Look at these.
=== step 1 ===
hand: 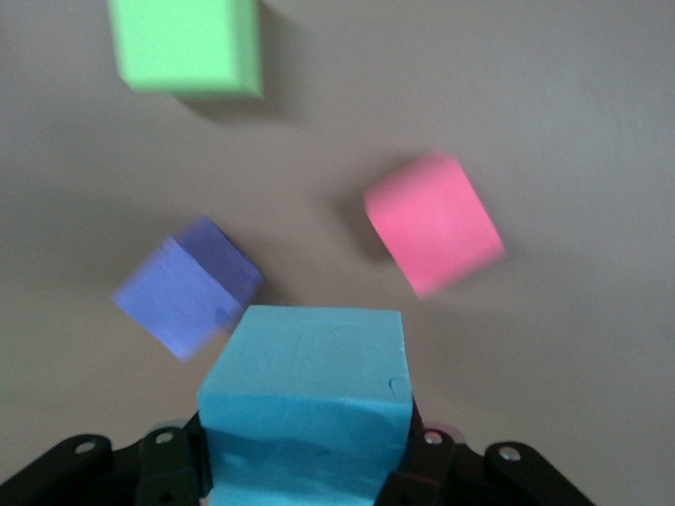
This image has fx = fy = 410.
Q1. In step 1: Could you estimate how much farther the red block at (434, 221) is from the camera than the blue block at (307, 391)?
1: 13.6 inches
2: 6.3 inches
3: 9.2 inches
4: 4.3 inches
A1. 4

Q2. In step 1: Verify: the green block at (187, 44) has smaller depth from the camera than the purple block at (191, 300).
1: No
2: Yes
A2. 2

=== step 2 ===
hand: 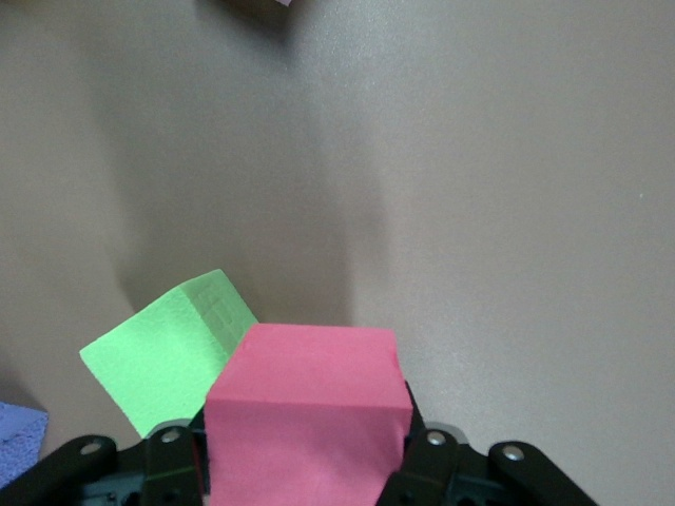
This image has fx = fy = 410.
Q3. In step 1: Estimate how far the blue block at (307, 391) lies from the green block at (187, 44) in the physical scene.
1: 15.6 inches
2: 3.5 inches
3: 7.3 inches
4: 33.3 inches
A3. 3

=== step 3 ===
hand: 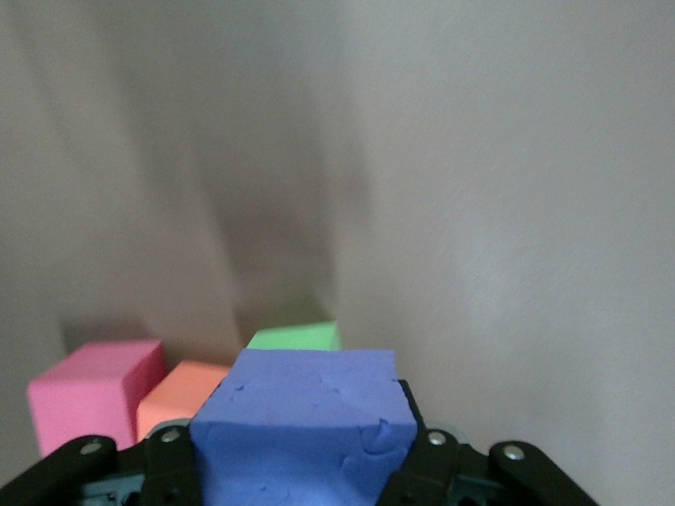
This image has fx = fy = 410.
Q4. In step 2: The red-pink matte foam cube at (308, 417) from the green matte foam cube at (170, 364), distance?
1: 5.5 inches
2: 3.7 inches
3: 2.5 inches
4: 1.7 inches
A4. 2

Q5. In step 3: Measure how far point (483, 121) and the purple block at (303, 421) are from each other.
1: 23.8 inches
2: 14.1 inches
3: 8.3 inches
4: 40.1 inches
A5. 3

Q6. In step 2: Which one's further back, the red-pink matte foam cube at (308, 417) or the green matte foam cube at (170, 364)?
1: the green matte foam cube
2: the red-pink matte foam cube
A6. 1

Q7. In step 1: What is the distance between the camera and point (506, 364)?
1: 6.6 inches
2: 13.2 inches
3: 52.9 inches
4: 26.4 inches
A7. 2

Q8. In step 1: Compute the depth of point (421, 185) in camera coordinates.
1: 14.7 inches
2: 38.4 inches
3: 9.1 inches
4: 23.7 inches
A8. 3

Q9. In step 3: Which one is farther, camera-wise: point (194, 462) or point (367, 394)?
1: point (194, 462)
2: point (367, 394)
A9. 2

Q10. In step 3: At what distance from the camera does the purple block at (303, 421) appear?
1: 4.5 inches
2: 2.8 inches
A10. 1

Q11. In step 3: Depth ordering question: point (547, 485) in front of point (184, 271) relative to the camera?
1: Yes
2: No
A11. 1

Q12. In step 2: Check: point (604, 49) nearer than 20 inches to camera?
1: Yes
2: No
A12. 1

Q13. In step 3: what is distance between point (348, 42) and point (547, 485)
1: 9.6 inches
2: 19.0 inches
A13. 1

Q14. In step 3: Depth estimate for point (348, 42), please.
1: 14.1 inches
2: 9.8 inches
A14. 2

